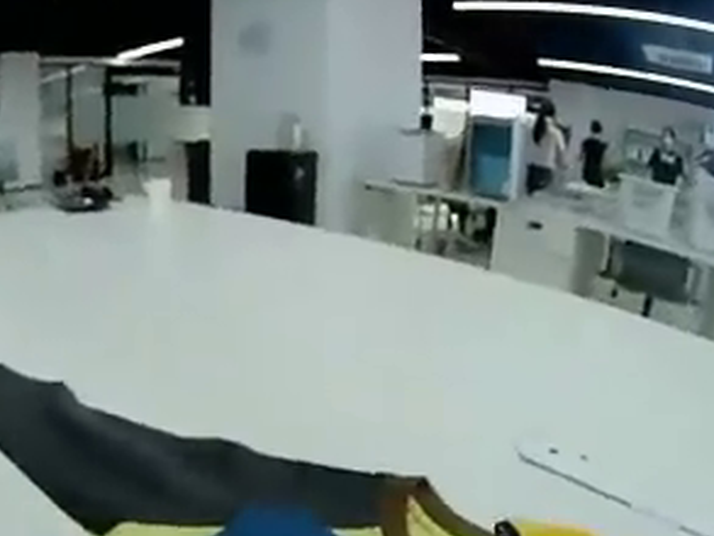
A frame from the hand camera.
**From where this photo was taken, how far away is pixel (495, 152) (m)? No need to be exact.**
Pixel (495, 152) sits about 2.35 m away.

**distance pixel (196, 283) and pixel (103, 422)
(Unit: m) No need to be exact.**
roughly 0.44 m

**depth from camera for pixel (452, 315)
(Unit: m) No need to be exact.**
The camera is 0.79 m from pixel (452, 315).

**Depth reading at pixel (103, 422) (m)? No need to be exact.**
That's 0.40 m.

**Please compute the straight-line distance between pixel (452, 315) and pixel (525, 3). (Unit: m) No need to be exact.**
My estimate is 4.94 m.

**Distance of pixel (495, 152) relative to pixel (1, 449) (m)? No need to be exact.**
approx 2.34 m

**Range to pixel (1, 449) (m)? No need to be exact.**
The depth is 0.34 m.

